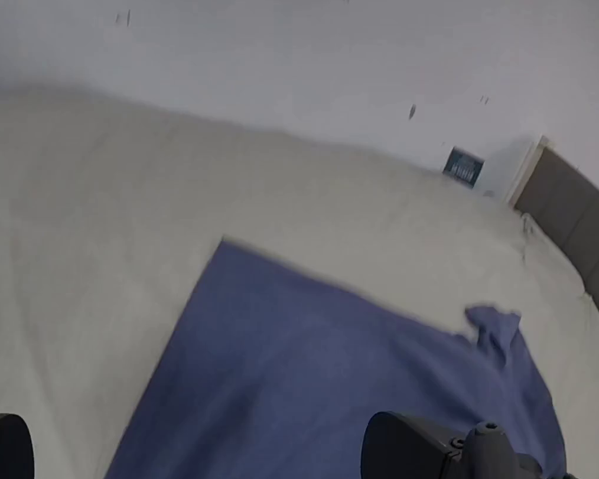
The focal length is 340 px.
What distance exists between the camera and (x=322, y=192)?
72.4cm

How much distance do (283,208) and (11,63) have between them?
3.611 ft

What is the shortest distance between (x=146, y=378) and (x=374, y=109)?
3.496 ft

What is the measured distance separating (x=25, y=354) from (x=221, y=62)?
37.74 inches

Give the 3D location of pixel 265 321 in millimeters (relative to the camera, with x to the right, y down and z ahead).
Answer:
(-38, 98, 394)

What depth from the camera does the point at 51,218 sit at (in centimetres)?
38.3

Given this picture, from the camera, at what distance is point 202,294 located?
389mm

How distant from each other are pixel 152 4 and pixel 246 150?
567 mm

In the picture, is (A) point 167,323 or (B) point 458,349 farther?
(B) point 458,349

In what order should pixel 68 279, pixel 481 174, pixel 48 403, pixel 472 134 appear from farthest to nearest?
pixel 481 174 > pixel 472 134 > pixel 68 279 > pixel 48 403

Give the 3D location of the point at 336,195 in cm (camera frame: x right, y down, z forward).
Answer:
(8.3, -9.5, 73.9)

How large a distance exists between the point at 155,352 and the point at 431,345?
38.3 cm

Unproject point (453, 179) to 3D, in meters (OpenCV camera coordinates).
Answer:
(0.595, -0.222, 1.203)

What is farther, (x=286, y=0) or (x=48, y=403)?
(x=286, y=0)

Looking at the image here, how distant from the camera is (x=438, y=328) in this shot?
50.1 cm

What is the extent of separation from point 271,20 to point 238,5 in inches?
4.17

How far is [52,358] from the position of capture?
9.85 inches

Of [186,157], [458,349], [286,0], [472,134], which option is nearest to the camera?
[458,349]

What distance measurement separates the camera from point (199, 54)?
2.953ft

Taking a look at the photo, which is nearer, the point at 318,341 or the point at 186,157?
the point at 318,341

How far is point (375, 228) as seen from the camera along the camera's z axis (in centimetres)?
67.8

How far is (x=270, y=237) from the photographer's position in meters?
0.530

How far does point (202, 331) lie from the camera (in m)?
0.350
